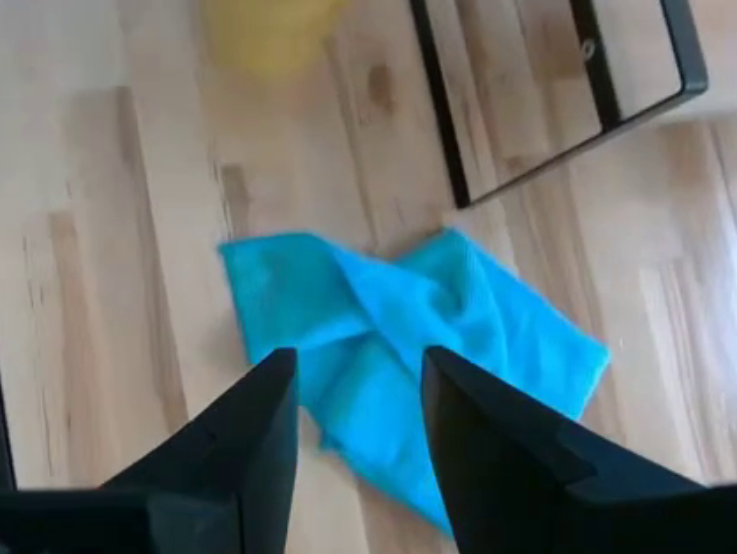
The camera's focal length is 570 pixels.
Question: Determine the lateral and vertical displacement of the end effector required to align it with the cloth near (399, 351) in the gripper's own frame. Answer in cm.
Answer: Right by 4.0 centimetres, down by 10.5 centimetres

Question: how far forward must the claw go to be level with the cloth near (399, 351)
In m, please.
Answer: 0.201 metres

